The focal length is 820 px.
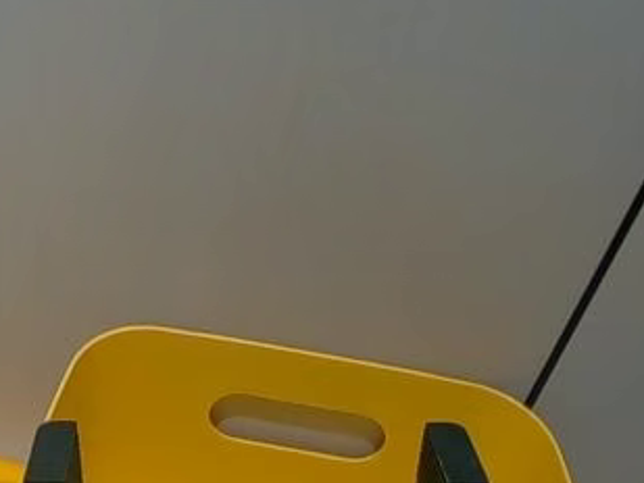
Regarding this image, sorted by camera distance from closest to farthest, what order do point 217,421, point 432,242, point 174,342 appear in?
1. point 432,242
2. point 174,342
3. point 217,421

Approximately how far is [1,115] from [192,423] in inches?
6.49

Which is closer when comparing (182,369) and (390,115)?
(390,115)

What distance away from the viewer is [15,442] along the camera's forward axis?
395 mm

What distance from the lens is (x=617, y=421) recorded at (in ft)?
1.21

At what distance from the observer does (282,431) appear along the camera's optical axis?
1.254 ft

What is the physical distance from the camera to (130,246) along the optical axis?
324 mm

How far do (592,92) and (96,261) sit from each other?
19.3 centimetres

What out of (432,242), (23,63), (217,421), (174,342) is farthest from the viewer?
(217,421)

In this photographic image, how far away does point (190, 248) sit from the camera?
0.32m

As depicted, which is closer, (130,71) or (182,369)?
(130,71)

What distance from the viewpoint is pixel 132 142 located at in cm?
29.5

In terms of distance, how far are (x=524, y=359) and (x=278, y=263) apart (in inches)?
4.38

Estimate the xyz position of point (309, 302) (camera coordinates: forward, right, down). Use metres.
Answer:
(0.339, -0.006, 0.025)

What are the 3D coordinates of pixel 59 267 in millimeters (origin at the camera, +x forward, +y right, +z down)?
(330, -109, 11)

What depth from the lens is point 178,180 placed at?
0.30 metres

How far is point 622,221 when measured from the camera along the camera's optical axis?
1.022 feet

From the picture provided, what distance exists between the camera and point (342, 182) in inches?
11.99

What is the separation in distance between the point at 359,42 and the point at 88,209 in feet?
0.40

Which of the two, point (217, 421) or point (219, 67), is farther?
point (217, 421)

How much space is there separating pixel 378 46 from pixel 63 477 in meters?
0.18

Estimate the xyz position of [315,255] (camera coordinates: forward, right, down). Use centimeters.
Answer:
(32.4, -0.3, 0.5)

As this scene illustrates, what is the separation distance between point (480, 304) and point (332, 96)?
10.9 cm
